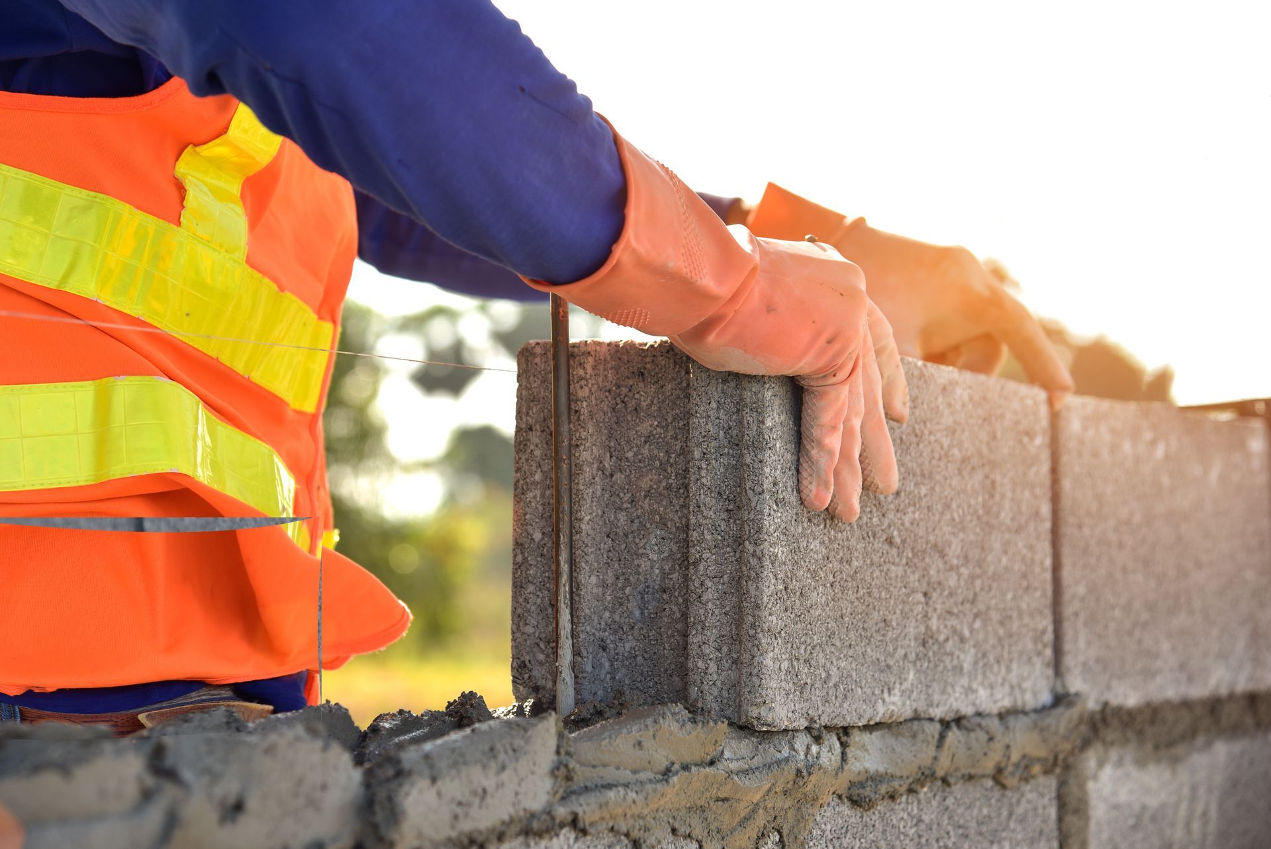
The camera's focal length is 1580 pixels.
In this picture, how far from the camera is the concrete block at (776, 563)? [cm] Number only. 81
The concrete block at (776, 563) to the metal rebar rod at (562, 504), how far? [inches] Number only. 5
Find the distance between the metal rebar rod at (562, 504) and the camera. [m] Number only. 0.83
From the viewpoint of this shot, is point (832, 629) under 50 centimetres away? Nope.
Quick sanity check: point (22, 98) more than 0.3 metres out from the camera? Yep.
